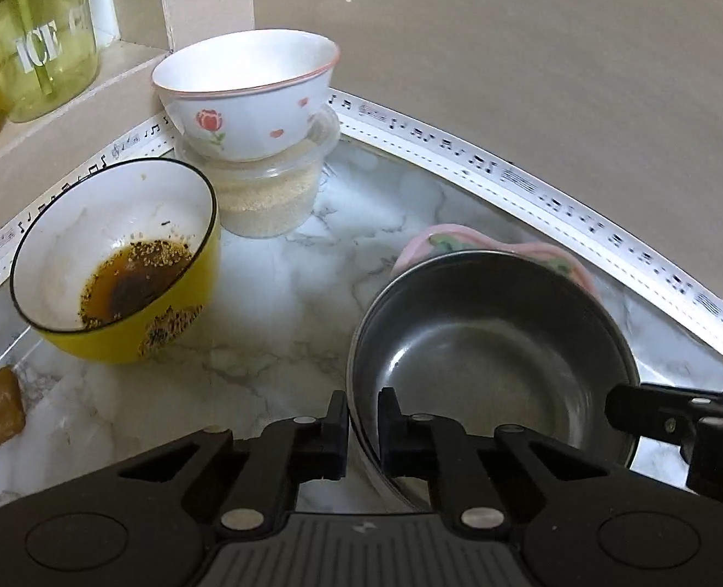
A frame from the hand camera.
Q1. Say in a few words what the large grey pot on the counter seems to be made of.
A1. Metal

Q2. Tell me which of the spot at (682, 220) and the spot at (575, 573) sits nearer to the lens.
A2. the spot at (575, 573)

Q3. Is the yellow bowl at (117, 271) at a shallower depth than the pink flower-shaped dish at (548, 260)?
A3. no

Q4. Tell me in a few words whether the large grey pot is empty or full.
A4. Empty

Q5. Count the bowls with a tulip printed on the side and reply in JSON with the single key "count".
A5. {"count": 1}

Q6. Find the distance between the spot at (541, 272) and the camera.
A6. 6.7 inches

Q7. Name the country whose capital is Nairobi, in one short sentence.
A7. Nairobi is the capital of Kenya.

